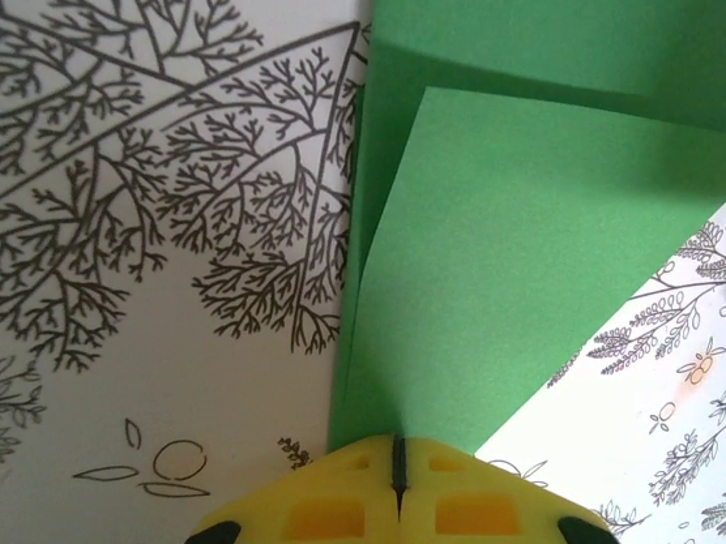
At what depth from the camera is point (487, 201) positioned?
0.277 feet

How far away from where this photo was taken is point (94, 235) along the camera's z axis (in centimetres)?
6.4

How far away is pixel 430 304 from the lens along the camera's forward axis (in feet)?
0.283

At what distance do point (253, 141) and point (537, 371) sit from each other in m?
0.071

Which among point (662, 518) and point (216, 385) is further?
point (662, 518)

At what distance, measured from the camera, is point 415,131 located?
77 mm

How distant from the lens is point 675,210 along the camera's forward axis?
0.336ft

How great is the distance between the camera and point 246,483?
3.28 inches

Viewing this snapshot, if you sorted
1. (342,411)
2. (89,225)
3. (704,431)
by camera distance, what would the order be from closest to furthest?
(89,225) → (342,411) → (704,431)

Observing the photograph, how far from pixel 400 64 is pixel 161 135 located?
34mm

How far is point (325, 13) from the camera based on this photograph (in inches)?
2.64

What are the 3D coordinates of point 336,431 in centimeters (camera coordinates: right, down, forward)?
(-0.5, 2.7, 8.7)

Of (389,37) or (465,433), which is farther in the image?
(465,433)

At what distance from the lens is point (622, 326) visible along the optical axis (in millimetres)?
111

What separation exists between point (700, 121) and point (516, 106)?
0.048m

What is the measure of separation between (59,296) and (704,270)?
132 mm

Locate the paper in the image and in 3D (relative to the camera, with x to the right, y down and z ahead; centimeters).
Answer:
[528,290], at (3.1, 0.3, 9.3)

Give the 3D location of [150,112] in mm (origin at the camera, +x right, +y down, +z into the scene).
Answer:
(-26, -19, 63)
